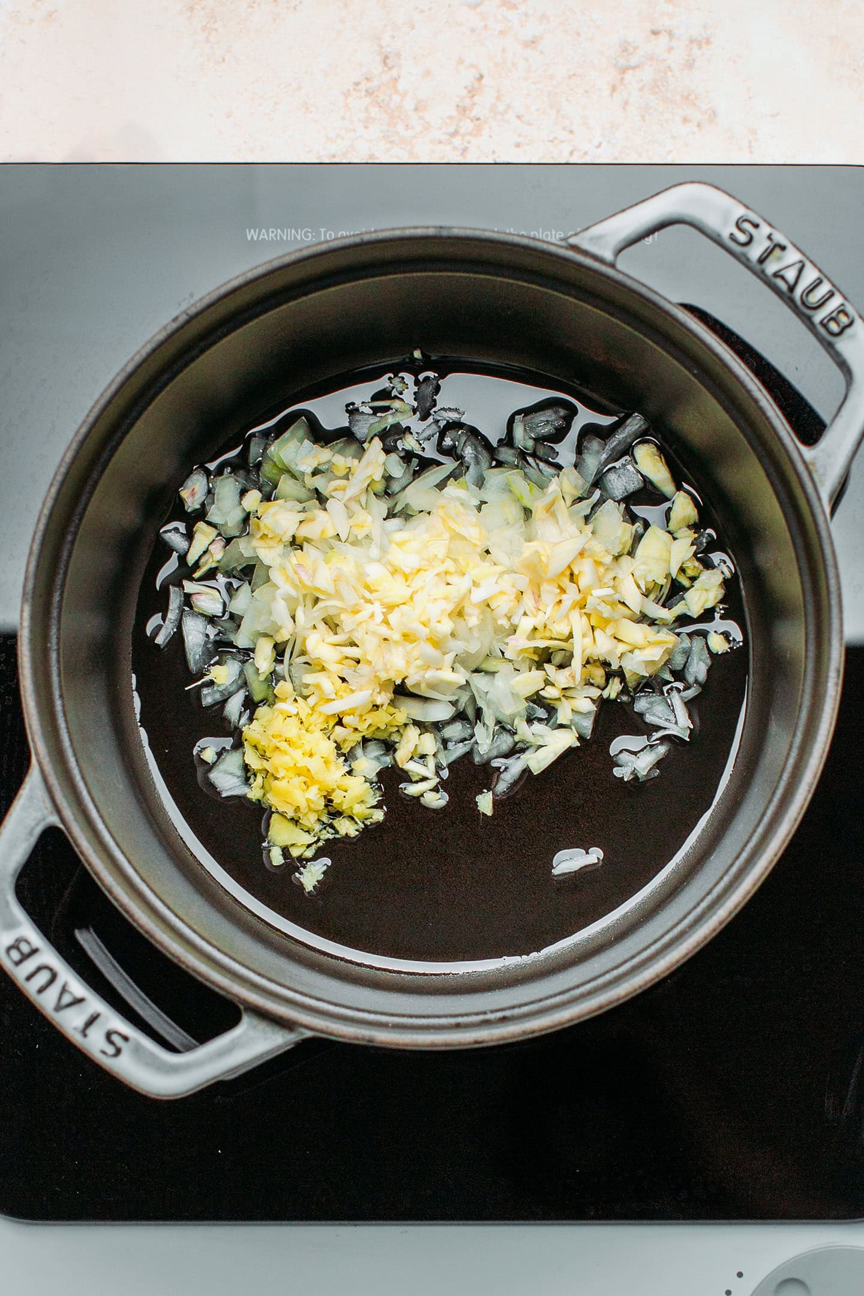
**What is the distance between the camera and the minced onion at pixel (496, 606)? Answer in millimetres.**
416 mm

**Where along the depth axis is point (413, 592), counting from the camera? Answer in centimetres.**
41.0 cm

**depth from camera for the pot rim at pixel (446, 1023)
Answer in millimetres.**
364 mm

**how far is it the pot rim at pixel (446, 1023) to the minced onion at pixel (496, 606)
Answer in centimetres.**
13.5 cm

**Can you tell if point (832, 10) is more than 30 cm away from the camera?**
Yep

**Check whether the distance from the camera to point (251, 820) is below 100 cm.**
Yep

